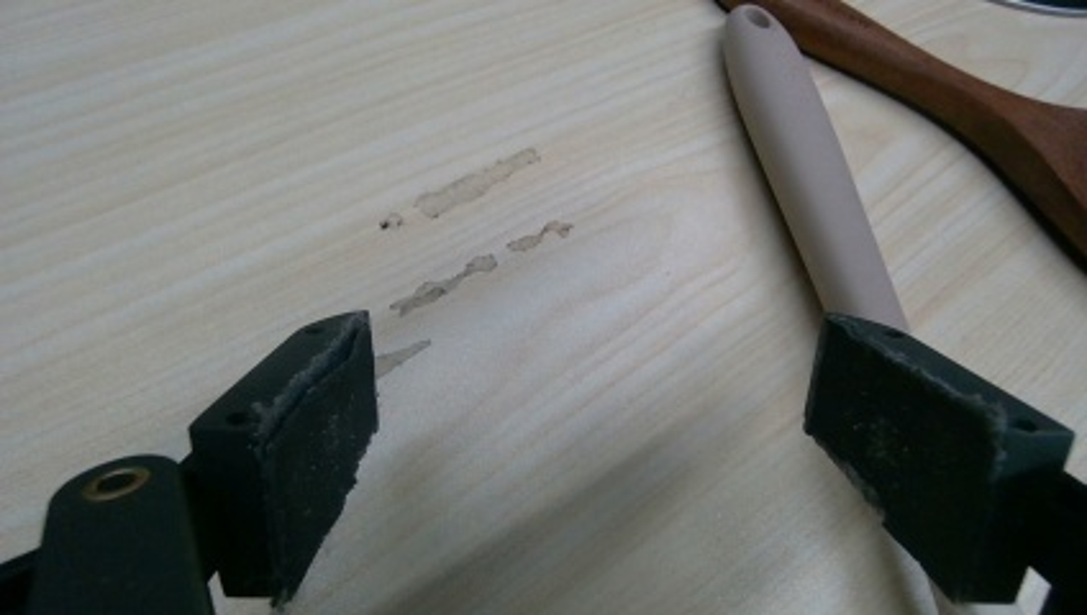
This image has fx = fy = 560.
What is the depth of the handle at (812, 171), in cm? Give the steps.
Real span ≈ 2.1 cm
Opposite edges: (772, 189), (845, 158)
Span in pixels = √((845 - 772)² + (189 - 158)²) = 79 px
Distance = focal length · real span / span in pixels = 560 · 2.1 / 79 = 14.9 cm
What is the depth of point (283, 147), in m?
0.157
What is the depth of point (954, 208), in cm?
16.7
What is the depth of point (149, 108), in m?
0.159
